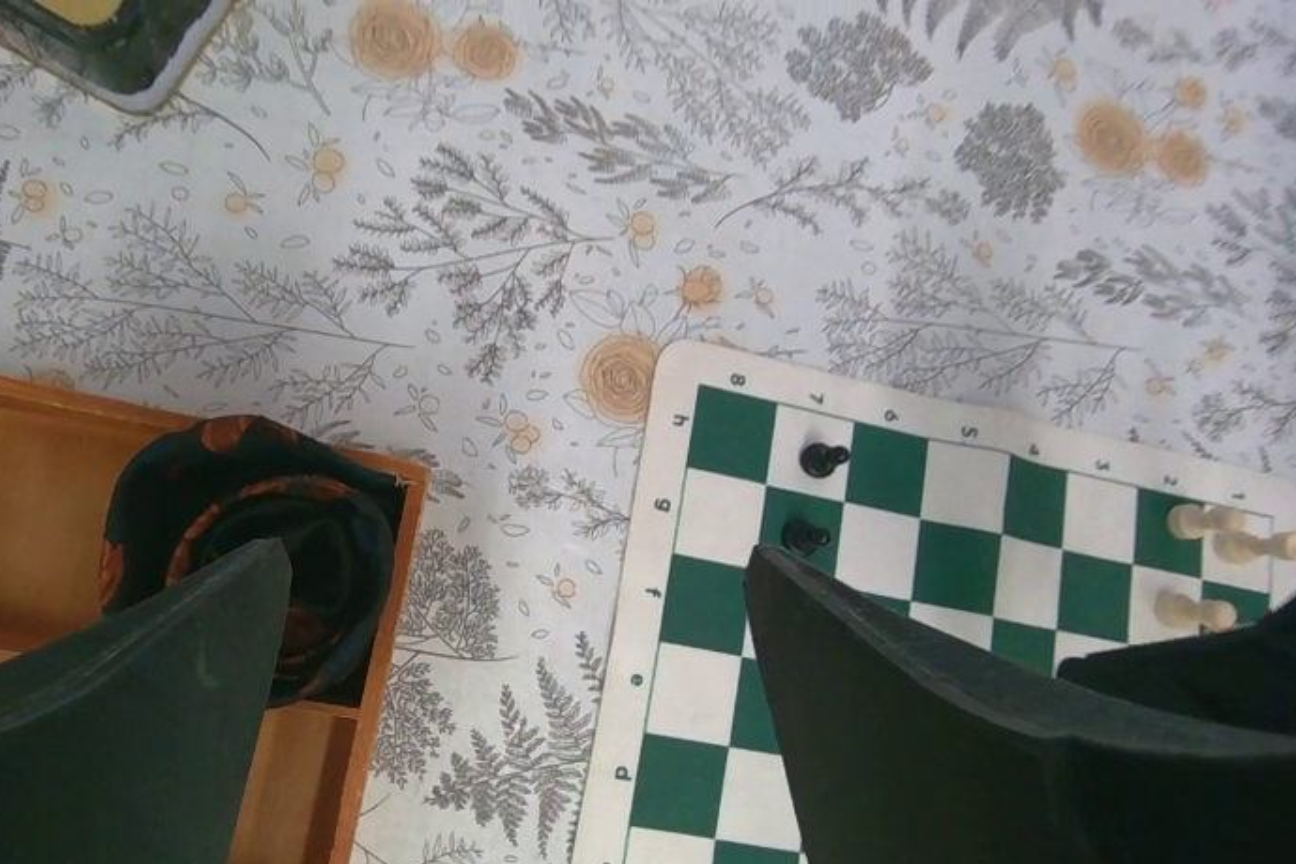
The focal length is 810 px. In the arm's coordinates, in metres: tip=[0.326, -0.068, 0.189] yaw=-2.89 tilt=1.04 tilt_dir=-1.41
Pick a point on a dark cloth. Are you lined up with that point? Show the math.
Dark cloth: pixel (231, 483)
Going straight down, the gripper lands at: (456, 576)
Gap right in the image ≈ -0.075 m
Gap up in the image ≈ 0.028 m
Image right, in the arm's axes = (cos(yaw), sin(yaw)) = (cos(-2.89), sin(-2.89)) = (-0.969, -0.249)
Image up, in the arm's axes = (-sin(yaw), cos(yaw)) = (0.249, -0.969)
Move = gap right * image right + gap up * image up = -0.075 * (-0.969, -0.249) + 0.028 * (0.249, -0.969) = (0.080, -0.008) m
Goal = tip + move = (0.326, -0.068) + (0.080, -0.008) = (0.406, -0.076) m
Distance to move = sqrt(0.080^2 + (-0.008)^2) = 0.080 m
Lined up (within 0.02 m)? 0.080 >= 0.02, so no
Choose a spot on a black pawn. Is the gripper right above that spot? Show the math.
Black pawn: pixel (823, 459)
Going straight down, the gripper lands at: (456, 576)
Gap right in the image ≈ 0.154 m
Gap up in the image ≈ 0.050 m
Image right, in the arm's axes = (cos(yaw), sin(yaw)) = (cos(-2.89), sin(-2.89)) = (-0.969, -0.249)
Image up, in the arm's axes = (-sin(yaw), cos(yaw)) = (0.249, -0.969)
Move = gap right * image right + gap up * image up = 0.154 * (-0.969, -0.249) + 0.050 * (0.249, -0.969) = (-0.137, -0.087) m
Goal = tip + move = (0.326, -0.068) + (-0.137, -0.087) = (0.189, -0.155) m
Distance to move = sqrt((-0.137)^2 + (-0.087)^2) = 0.162 m
Lined up (within 0.02 m)? 0.162 >= 0.02, so no
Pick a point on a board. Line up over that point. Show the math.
Board: pixel (994, 511)
Going straight down, the gripper lands at: (456, 576)
Gap right in the image ≈ 0.243 m
Gap up in the image ≈ 0.029 m
Image right, in the arm's axes = (cos(yaw), sin(yaw)) = (cos(-2.89), sin(-2.89)) = (-0.969, -0.249)
Image up, in the arm's axes = (-sin(yaw), cos(yaw)) = (0.249, -0.969)
Move = gap right * image right + gap up * image up = 0.243 * (-0.969, -0.249) + 0.029 * (0.249, -0.969) = (-0.228, -0.089) m
Goal = tip + move = (0.326, -0.068) + (-0.228, -0.089) = (0.098, -0.157) m
Distance to move = sqrt((-0.228)^2 + (-0.089)^2) = 0.245 m
Already lined up (within 0.02 m)? 0.245 >= 0.02, so no
